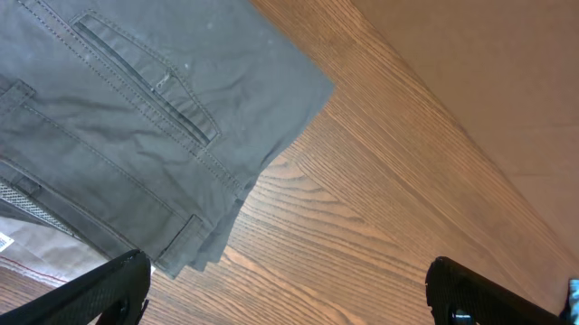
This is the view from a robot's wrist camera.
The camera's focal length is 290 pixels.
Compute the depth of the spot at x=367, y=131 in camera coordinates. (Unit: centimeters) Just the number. 43.2
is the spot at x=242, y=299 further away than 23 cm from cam Yes.
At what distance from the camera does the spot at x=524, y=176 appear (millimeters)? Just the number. 558
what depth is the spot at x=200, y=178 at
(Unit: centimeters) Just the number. 24.8
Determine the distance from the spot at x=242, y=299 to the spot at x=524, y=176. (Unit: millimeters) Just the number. 565
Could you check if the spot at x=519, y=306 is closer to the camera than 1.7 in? No.
